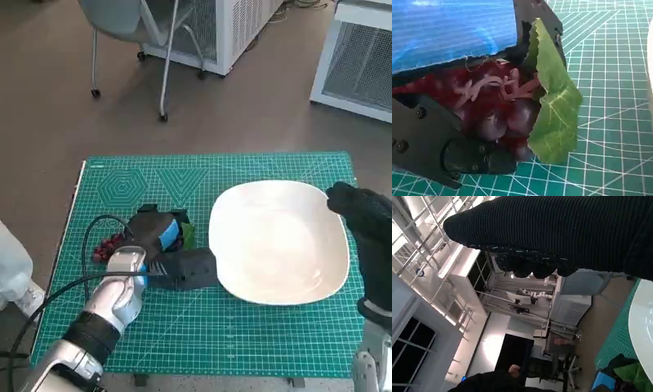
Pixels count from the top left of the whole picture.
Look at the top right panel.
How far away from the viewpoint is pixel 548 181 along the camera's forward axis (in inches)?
5.19

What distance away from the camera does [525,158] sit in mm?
127

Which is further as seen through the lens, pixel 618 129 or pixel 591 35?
pixel 591 35

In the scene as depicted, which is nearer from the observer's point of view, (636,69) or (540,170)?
(540,170)

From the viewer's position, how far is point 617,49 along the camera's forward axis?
21.8 centimetres

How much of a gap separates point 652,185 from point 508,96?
0.272 ft

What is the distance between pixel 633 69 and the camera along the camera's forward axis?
19.5 centimetres

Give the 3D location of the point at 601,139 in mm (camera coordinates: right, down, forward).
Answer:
(46, 24, 148)

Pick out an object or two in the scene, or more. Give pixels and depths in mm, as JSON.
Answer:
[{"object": "grapes", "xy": [499, 110], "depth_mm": 110}]

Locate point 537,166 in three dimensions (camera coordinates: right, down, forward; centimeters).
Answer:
(0.8, 3.8, 14.0)

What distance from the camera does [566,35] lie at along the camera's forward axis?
25.0 cm

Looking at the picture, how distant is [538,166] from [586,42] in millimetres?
139

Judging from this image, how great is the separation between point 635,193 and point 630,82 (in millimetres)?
88

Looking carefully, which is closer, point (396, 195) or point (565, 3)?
point (396, 195)

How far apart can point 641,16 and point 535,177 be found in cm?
21.0

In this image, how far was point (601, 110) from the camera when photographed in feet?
0.544

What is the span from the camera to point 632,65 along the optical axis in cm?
19.9

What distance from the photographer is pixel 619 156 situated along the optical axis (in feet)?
0.450
